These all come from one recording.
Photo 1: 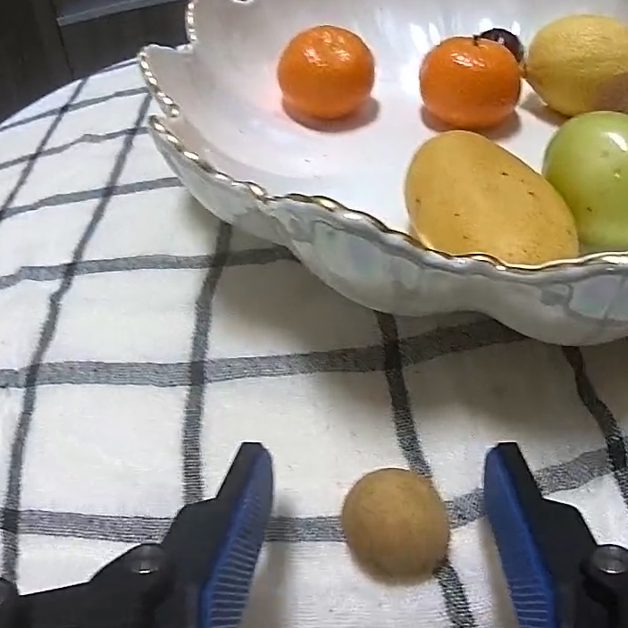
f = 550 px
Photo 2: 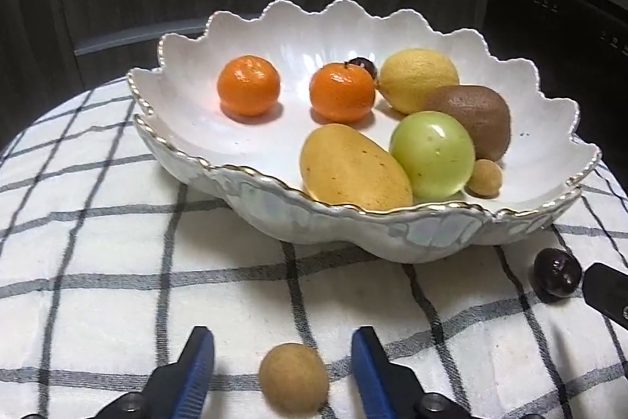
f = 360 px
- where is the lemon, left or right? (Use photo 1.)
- Right
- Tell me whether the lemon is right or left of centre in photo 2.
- Right
